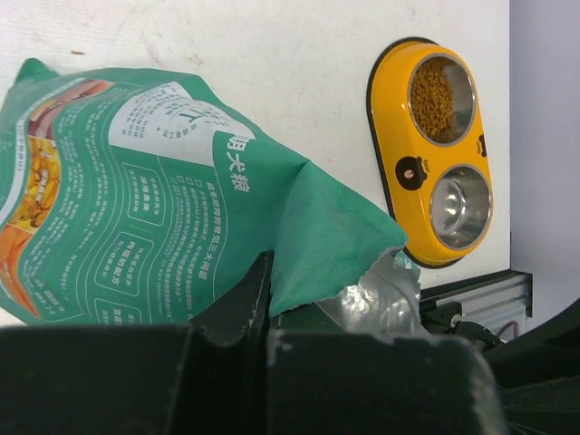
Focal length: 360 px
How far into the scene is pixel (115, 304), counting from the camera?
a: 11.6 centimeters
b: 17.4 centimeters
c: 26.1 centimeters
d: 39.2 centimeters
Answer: b: 17.4 centimeters
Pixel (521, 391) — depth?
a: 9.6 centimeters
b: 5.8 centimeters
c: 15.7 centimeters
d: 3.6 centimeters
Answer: c: 15.7 centimeters
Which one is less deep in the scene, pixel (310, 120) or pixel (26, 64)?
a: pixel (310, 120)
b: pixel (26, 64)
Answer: b: pixel (26, 64)
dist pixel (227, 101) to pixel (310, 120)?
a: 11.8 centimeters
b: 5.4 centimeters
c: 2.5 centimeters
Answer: a: 11.8 centimeters
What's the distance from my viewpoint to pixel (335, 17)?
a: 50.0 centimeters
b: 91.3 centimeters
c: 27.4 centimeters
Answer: a: 50.0 centimeters
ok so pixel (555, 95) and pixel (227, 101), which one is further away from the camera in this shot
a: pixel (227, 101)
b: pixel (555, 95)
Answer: b: pixel (555, 95)
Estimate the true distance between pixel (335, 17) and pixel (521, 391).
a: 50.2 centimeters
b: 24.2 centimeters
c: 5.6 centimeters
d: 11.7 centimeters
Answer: a: 50.2 centimeters
